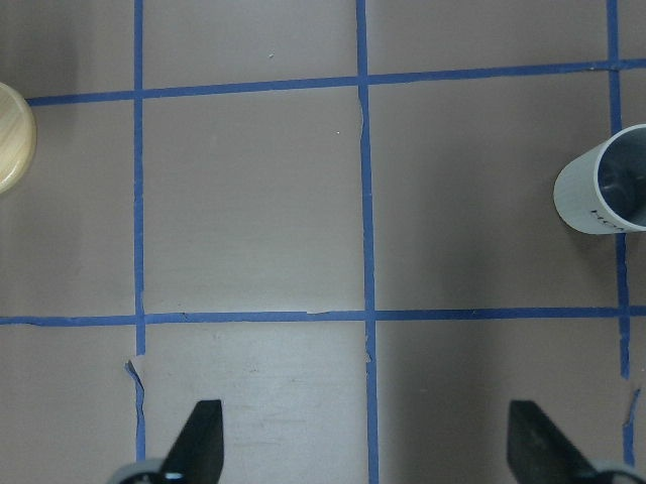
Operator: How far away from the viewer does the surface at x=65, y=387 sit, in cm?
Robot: Maybe 50 centimetres.
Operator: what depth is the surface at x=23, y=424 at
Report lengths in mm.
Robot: Close to 502 millimetres.
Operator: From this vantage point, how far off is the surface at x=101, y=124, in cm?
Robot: Looks like 50 centimetres.
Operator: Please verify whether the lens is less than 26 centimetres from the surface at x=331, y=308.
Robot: No.
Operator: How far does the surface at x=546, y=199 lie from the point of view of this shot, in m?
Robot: About 0.46 metres.
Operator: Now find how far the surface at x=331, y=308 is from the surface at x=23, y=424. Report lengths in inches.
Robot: That's roughly 14 inches.
